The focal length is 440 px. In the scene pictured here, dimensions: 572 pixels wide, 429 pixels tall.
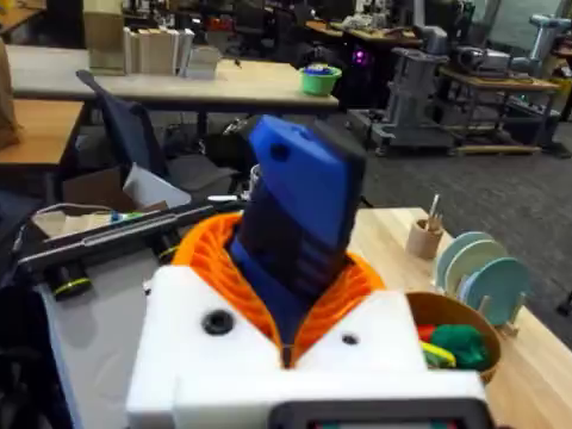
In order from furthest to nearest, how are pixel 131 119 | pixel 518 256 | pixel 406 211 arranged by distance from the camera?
1. pixel 518 256
2. pixel 131 119
3. pixel 406 211

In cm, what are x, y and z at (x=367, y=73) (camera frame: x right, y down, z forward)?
(87.8, -152.5, 468.5)

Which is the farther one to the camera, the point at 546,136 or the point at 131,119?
the point at 546,136

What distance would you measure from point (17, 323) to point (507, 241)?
3029mm

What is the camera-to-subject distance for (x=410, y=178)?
3620 mm

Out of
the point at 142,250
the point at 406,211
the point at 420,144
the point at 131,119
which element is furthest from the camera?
the point at 420,144

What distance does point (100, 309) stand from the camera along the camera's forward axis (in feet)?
0.836

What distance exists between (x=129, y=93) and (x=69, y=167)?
745 millimetres

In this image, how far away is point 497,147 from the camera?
4.431 m

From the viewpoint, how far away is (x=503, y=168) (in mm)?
4099

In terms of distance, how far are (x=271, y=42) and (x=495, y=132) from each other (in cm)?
274.8

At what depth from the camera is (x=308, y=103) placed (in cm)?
232.2

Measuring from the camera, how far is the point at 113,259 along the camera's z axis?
0.864ft

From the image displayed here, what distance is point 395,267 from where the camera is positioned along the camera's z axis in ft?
2.632

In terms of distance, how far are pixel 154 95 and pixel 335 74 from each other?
0.995 metres

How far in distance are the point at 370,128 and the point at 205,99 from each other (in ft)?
7.858

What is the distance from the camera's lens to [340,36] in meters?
4.685

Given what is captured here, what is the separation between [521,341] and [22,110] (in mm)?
1674

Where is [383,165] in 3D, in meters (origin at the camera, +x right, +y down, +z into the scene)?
(0.849, -0.435, 3.824)

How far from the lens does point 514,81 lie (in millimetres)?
4170

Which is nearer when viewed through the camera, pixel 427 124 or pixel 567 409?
pixel 567 409

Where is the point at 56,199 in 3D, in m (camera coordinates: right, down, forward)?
(-0.665, -0.043, 1.254)

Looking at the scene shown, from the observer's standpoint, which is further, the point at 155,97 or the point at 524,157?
the point at 524,157
